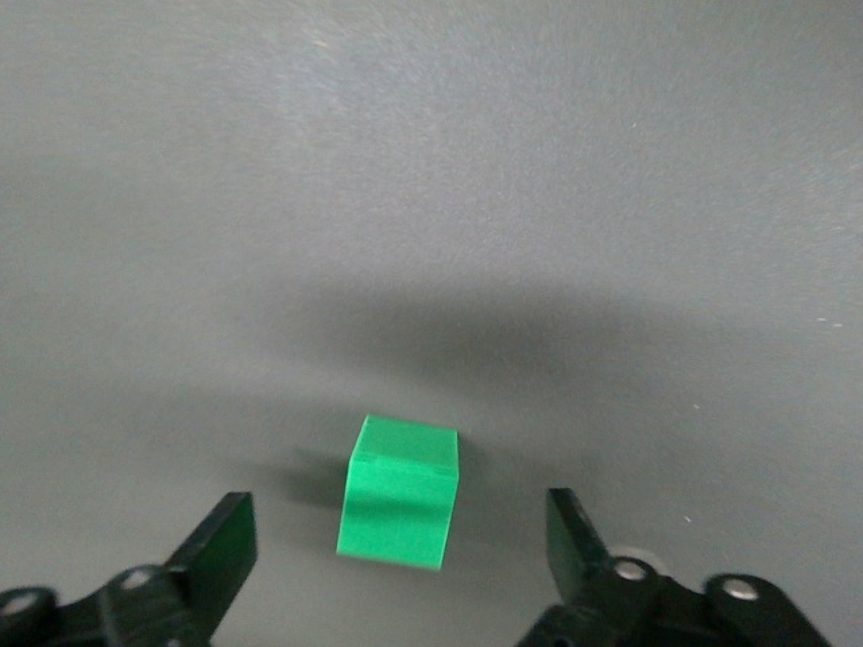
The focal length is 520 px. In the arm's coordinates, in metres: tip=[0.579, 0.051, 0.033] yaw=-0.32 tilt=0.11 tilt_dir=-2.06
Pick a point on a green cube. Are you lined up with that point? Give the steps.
Green cube: at (397, 491)
Where the gripper would land: (402, 526)
Offset right in the image ≈ -0.002 m
Offset up in the image ≈ 0.012 m
Image right, in the arm's axes = (cos(yaw), sin(yaw)) = (cos(-0.32), sin(-0.32)) = (0.949, -0.315)
Image up, in the arm's axes = (-sin(yaw), cos(yaw)) = (0.315, 0.949)
Move = offset right × image right + offset up × image up = -0.002 × (0.949, -0.315) + 0.012 × (0.315, 0.949) = (0.002, 0.012) m
New position = tip + move = (0.579, 0.051) + (0.002, 0.012) = (0.581, 0.063) m
Length of the move = √(0.002² + 0.012²) = 0.012 m
Lined up (within 0.02 m)? 0.012 < 0.02, so yes
